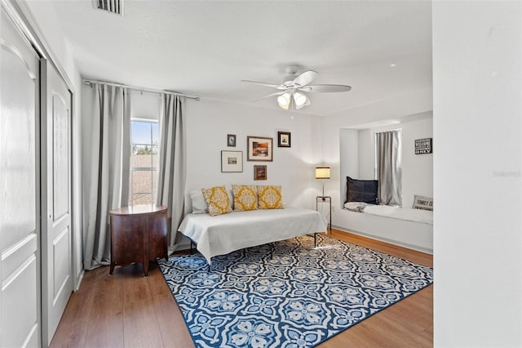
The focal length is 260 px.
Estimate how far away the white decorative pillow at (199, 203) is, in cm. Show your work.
Edge pixels: (199, 190), (198, 213)
Physical size ~ 37.5 cm
Size in the image = sqrt((199 - 198)**2 + (213 - 190)**2) = 23 px
Depth = focal length * physical size / size in the image = 260 * 37.5 / 23 = 423.9 cm
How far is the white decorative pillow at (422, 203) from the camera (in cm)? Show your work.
Edge pixels: (413, 201), (433, 204)
Physical size ~ 34.8 cm
Size in the image = sqrt((433 - 413)**2 + (204 - 201)**2) = 20 px
Depth = focal length * physical size / size in the image = 260 * 34.8 / 20 = 452.4 cm
